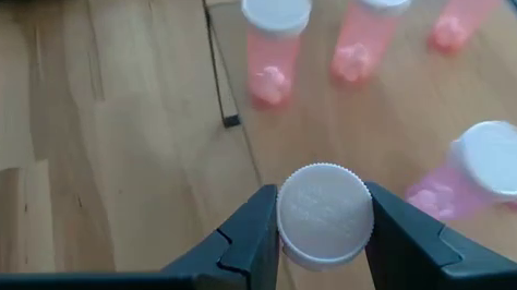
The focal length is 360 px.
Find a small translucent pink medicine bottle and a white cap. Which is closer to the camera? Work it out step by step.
Small translucent pink medicine bottle: pixel (276, 1), depth ≈ 13.7 cm
White cap: pixel (324, 197), depth ≈ 9.3 cm
Compare the depths: 9.3 < 13.7
Closer: white cap
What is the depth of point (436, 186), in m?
0.145
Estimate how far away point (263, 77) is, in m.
0.172
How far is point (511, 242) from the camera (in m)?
0.167
